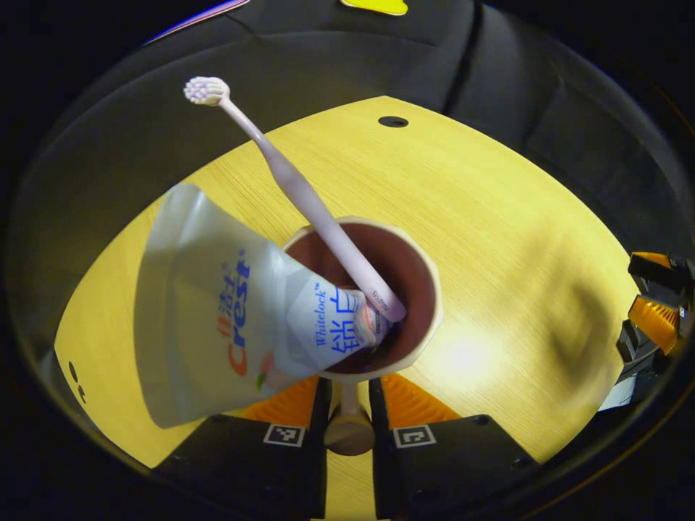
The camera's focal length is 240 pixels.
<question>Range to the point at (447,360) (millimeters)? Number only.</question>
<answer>159</answer>
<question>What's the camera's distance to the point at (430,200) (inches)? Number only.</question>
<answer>9.3</answer>
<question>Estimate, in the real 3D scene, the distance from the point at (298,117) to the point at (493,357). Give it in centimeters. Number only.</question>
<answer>45.2</answer>
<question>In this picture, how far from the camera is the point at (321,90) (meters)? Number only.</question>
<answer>0.276</answer>
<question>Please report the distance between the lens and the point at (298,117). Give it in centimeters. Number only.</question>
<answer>31.4</answer>
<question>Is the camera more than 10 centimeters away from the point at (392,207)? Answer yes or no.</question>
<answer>yes</answer>
